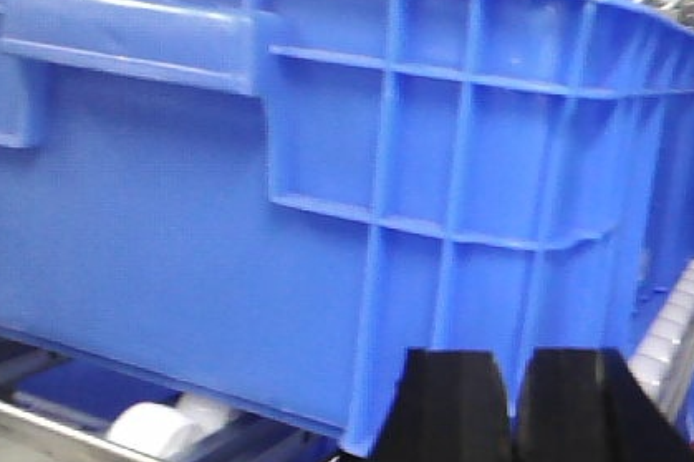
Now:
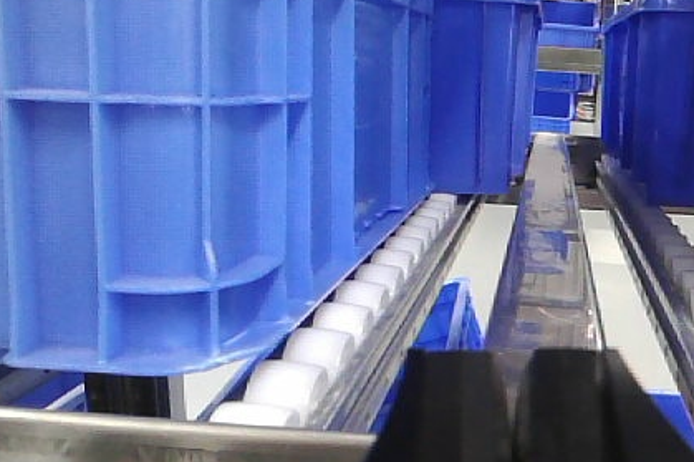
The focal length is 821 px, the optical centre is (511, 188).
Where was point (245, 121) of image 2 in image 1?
[564, 253]
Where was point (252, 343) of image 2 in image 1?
hidden
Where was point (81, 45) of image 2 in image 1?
[444, 186]
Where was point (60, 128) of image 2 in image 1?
[414, 253]
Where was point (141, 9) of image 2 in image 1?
[498, 160]
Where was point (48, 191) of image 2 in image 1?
[396, 303]
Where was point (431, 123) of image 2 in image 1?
out of view
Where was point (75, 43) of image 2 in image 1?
[438, 184]
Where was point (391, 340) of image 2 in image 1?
hidden
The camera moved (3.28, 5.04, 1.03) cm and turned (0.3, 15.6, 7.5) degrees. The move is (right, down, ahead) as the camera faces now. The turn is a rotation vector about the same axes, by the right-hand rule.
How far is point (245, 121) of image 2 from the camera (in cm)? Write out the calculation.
In image 1: (564, 253)
Lens distortion: small
Corrected for the turn = (564, 253) rotated by (-0.3, -15.6, -7.5) degrees = (347, 266)
Disparity in y = 266 − 121 = 145 px
Pixels from centre = 266 − 188 = 78 px
Depth = (focal length × move down − pixels from centre × move ahead) ÷ disparity = (821 × 5.04 − 78 × 1.03) ÷ 145 = (4137.84 − 80.34) ÷ 145 = 4057.5 ÷ 145 = 28.0 cm
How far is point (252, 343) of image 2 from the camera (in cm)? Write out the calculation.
In image 1: hidden, so can't triangulate
Estimated depth ≈ 29.1 cm
